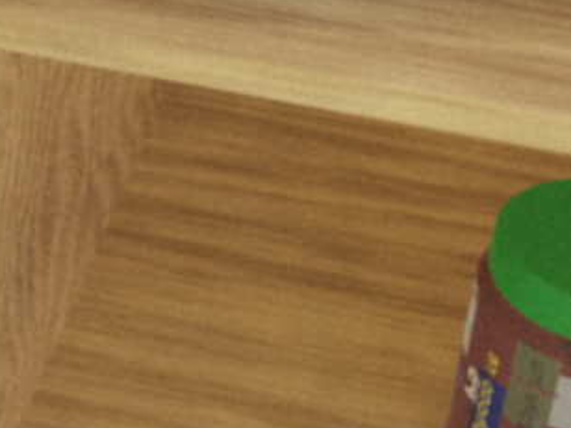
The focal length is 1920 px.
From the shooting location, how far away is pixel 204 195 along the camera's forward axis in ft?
2.318

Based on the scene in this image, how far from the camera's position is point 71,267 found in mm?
637

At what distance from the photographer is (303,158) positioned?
730 millimetres

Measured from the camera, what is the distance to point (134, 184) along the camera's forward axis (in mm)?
708

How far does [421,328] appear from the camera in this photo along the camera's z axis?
659mm
